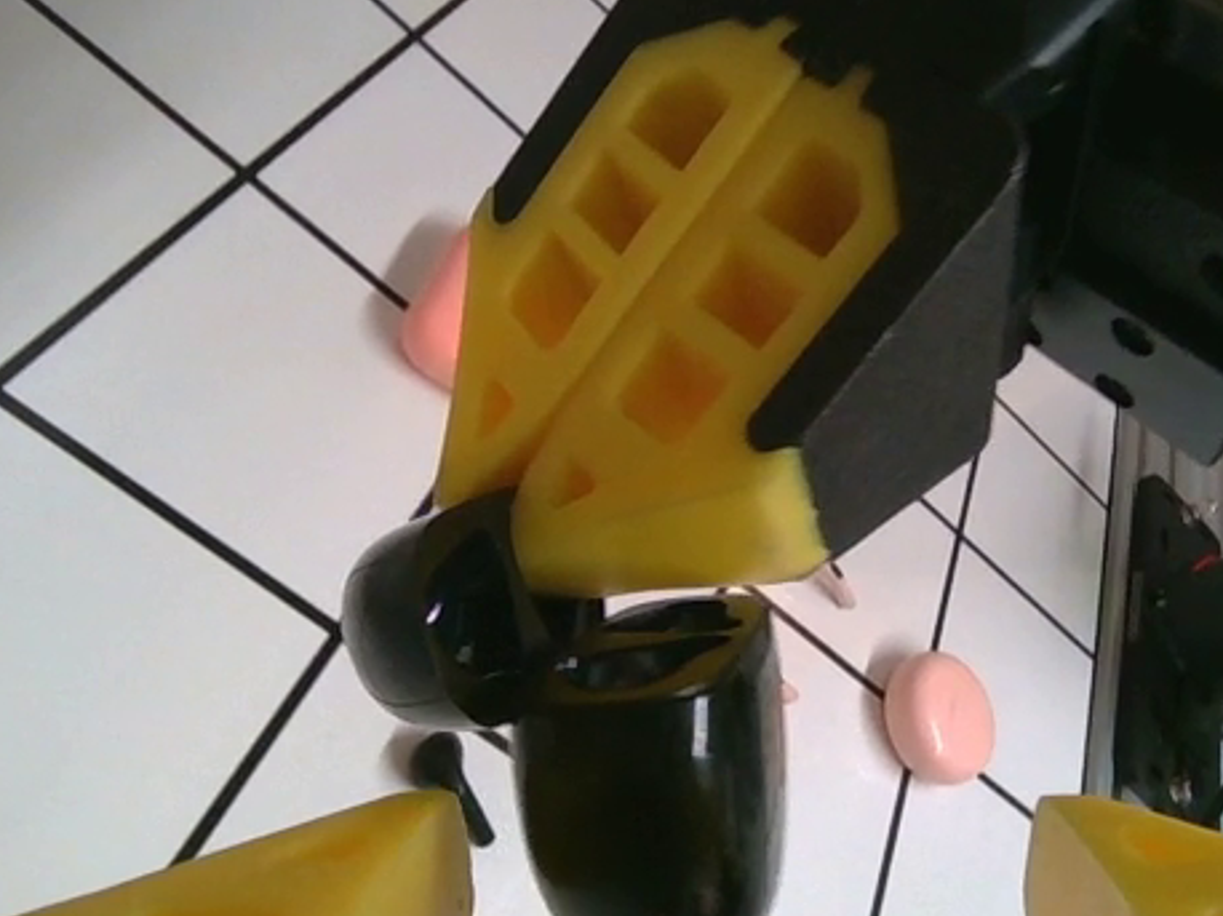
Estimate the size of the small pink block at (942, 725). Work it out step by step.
Physical size ~ 4.8 cm
Endpoints: (910, 660), (968, 777)
Size in the image = sqrt((968 - 910)**2 + (777 - 660)**2) = 131 px
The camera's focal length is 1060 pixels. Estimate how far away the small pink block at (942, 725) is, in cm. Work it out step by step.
Depth = focal length * physical size / size in the image = 1060 * 4.8 / 131 = 38.8 cm
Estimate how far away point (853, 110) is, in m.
0.105
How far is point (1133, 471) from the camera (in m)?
0.605
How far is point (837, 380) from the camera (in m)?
0.102
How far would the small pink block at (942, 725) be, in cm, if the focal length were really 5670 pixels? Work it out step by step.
Depth = focal length * physical size / size in the image = 5670 * 4.8 / 131 = 207.8 cm
